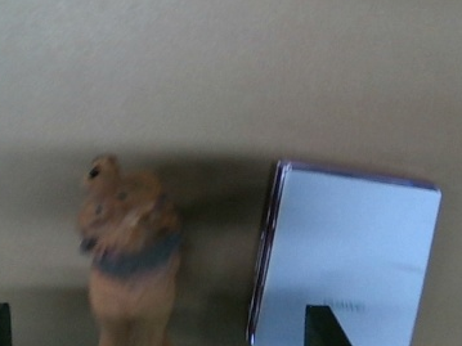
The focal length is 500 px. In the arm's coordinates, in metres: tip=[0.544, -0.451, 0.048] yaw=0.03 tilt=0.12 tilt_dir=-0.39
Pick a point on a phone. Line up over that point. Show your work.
Phone: at (345, 234)
Where the gripper would land: (157, 302)
Offset right in the image ≈ 0.083 m
Offset up in the image ≈ 0.007 m
Image right, in the arm's axes = (cos(yaw), sin(yaw)) = (cos(0.03), sin(0.03)) = (1.000, 0.030)
Image up, in the arm's axes = (-sin(yaw), cos(yaw)) = (-0.030, 1.000)
Move = offset right * image right + offset up * image up = 0.083 * (1.000, 0.030) + 0.007 * (-0.030, 1.000) = (0.083, 0.009) m
Target = tip + move = (0.544, -0.451) + (0.083, 0.009) = (0.627, -0.442) m
Length of the move = sqrt(0.083^2 + 0.009^2) = 0.083 m
Lined up before moving (within 0.02 m)? 0.083 >= 0.02, so no
